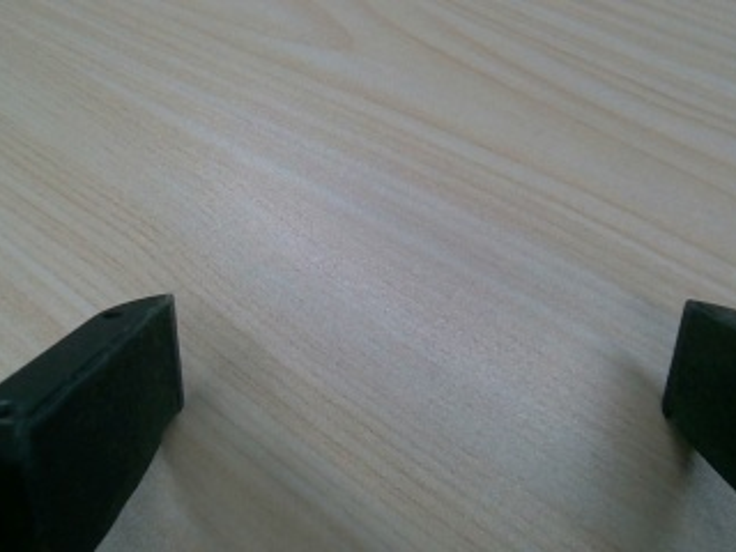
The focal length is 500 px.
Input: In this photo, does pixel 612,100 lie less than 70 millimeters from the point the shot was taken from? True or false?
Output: False.
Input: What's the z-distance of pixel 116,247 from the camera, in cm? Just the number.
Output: 11
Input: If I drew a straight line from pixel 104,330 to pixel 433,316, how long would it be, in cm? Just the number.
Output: 6
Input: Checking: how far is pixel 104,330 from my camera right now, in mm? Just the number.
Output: 67
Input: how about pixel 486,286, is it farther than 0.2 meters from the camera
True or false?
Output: False.
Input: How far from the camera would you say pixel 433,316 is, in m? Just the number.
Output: 0.11
